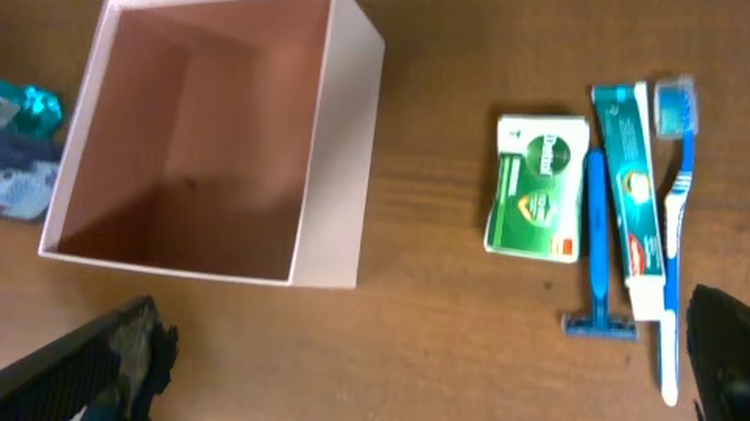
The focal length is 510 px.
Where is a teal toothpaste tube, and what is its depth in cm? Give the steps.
Location: (619, 100)
Endpoints: (618, 87), (642, 319)
Apparent span = sqrt((642 - 618)**2 + (319 - 87)**2) = 233 px
Physical span ~ 14.3 cm
Distance = focal length * physical span / apparent span = 510 * 14.3 / 233 = 31.3 cm
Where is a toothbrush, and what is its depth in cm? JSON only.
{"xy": [675, 102], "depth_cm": 31.2}
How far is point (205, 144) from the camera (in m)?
0.427
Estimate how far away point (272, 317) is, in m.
0.367
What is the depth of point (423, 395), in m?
0.322
